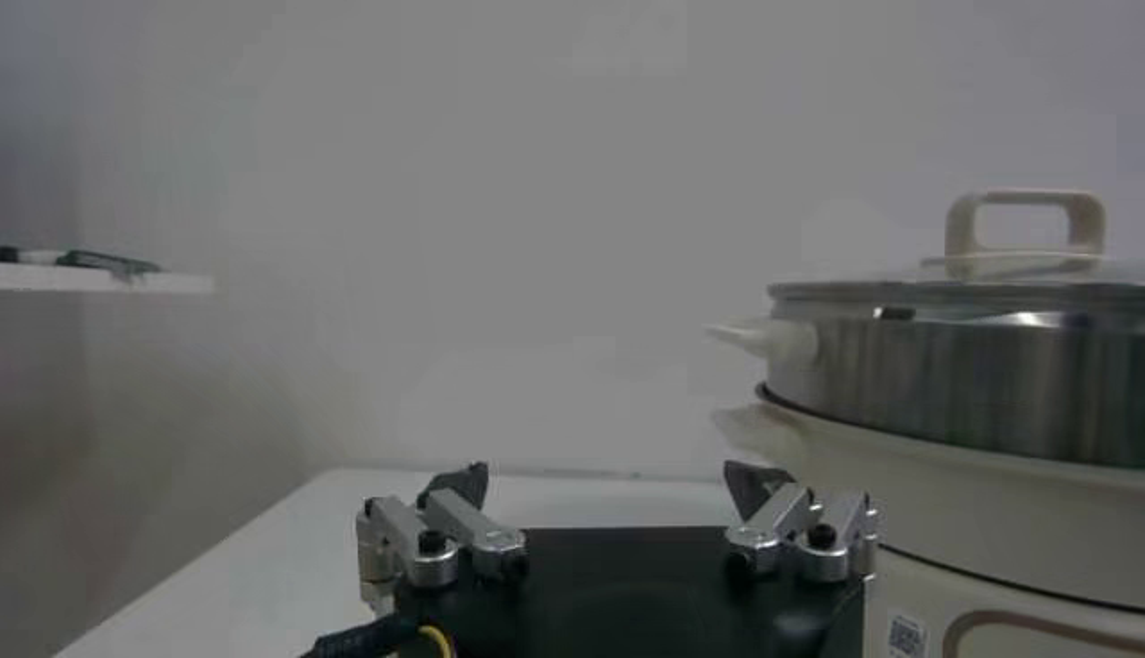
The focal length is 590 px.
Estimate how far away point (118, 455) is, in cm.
69.1
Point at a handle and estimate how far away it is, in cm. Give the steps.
Position in the image: (1083, 208)
Edge pixels: (946, 224), (1104, 222)
Apparent span = sqrt((1104 - 946)^2 + (224 - 222)^2) = 158 px
True span: about 9.1 cm
Distance from the camera = focal length * true span / apparent span = 590 * 9.1 / 158 = 34.0 cm
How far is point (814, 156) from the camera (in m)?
0.66
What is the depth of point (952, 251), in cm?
36.0
